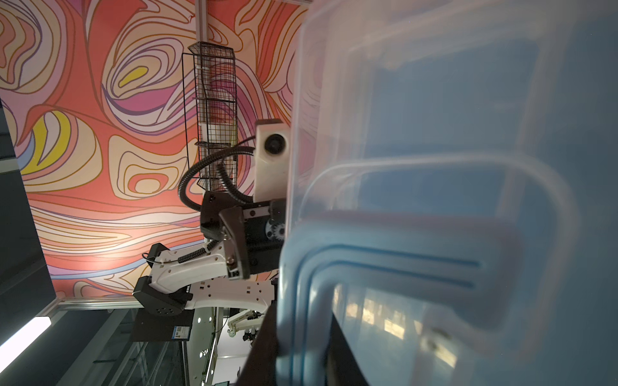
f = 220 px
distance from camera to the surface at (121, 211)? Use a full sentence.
The surface at (121, 211) sits 0.757 metres from the camera.

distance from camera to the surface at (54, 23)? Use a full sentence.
The surface at (54, 23) sits 0.600 metres from the camera.

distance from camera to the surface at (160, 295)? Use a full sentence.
The surface at (160, 295) sits 0.380 metres from the camera.

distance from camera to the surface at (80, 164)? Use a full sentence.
The surface at (80, 164) sits 0.701 metres from the camera.

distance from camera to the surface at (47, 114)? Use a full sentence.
The surface at (47, 114) sits 0.653 metres from the camera.

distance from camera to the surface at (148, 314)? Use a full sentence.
The surface at (148, 314) sits 0.408 metres from the camera.

